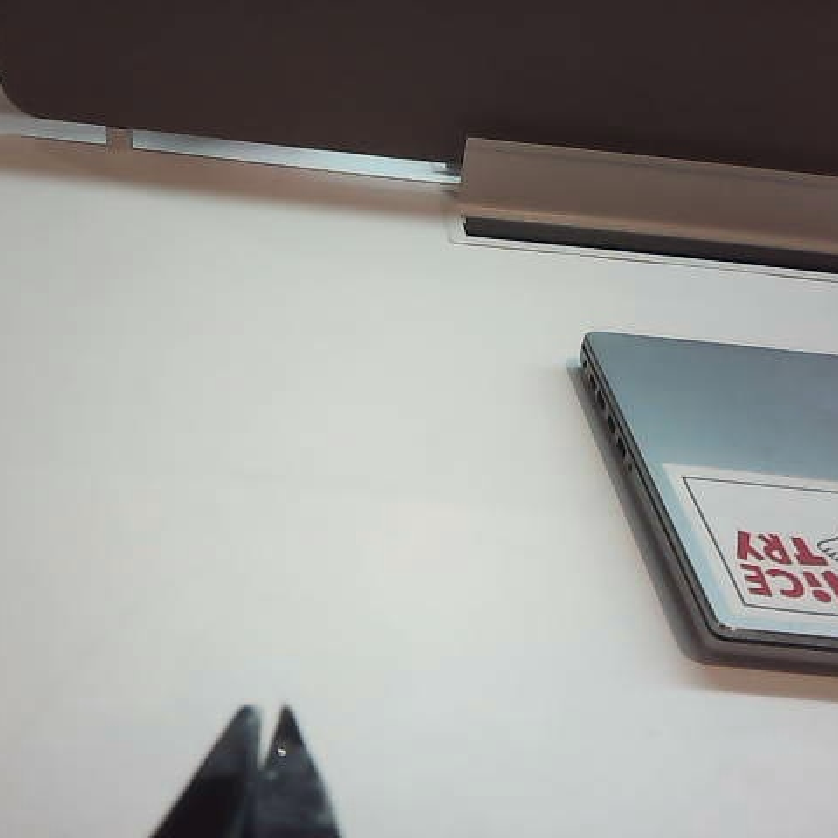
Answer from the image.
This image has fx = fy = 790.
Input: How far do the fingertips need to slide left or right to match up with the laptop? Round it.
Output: Right: 20 cm
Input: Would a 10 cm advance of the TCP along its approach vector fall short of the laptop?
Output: Yes
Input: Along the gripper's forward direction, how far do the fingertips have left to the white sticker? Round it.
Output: 19 cm
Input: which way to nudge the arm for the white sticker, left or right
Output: Right
